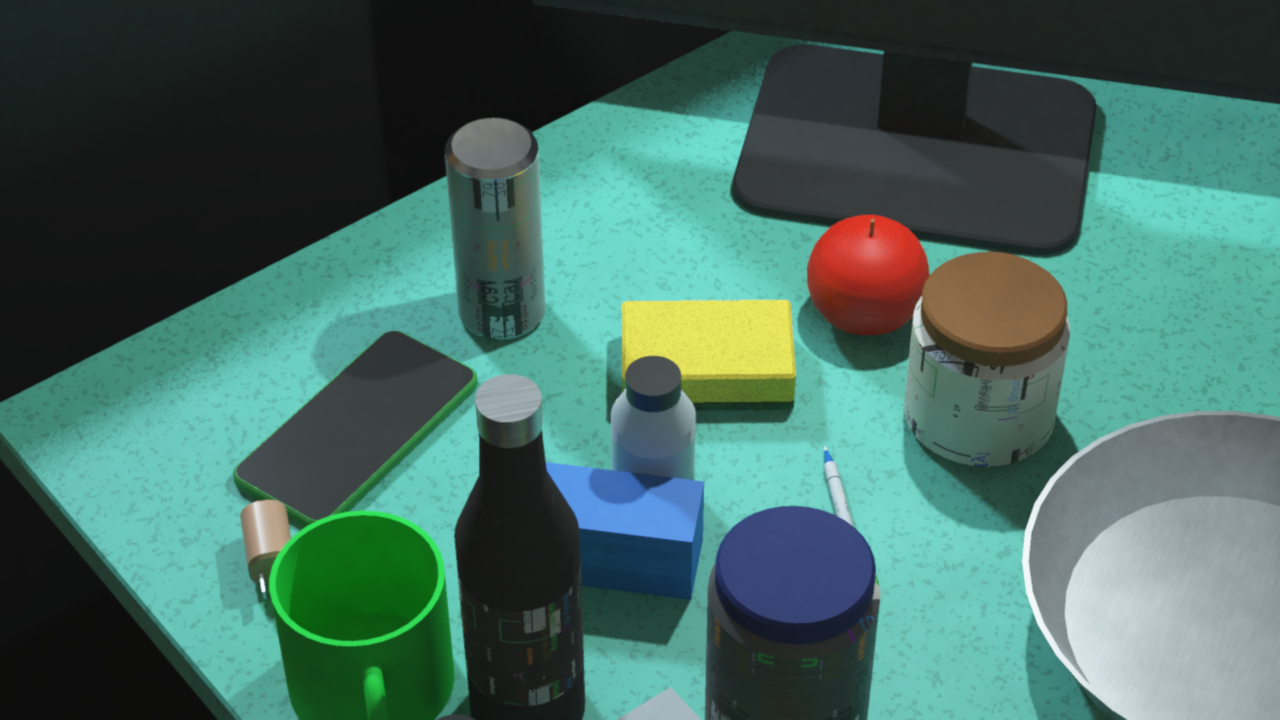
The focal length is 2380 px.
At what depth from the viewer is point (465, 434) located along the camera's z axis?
137.3 cm

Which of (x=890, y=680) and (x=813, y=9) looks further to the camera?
(x=813, y=9)

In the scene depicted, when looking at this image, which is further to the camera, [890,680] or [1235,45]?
[1235,45]

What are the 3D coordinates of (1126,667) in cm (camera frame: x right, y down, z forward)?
(25.5, 16.1, 124.9)

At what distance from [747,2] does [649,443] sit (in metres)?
0.35

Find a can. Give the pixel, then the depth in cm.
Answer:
[496,227], 135.8 cm

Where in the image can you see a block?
(635, 529)

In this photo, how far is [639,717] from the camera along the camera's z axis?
120.1cm

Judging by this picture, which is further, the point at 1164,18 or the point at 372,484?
the point at 1164,18

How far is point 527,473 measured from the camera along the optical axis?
109.0cm

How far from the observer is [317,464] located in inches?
53.01

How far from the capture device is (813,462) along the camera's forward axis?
1.36 metres

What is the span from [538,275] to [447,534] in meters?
0.18

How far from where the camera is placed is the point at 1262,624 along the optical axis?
1268mm

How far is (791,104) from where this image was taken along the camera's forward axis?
5.141 feet

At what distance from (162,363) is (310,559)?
0.24 m

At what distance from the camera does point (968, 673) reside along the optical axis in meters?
1.25

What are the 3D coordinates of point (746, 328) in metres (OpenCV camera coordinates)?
(0.062, -0.018, 1.392)

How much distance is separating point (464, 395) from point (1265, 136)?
1.849 feet
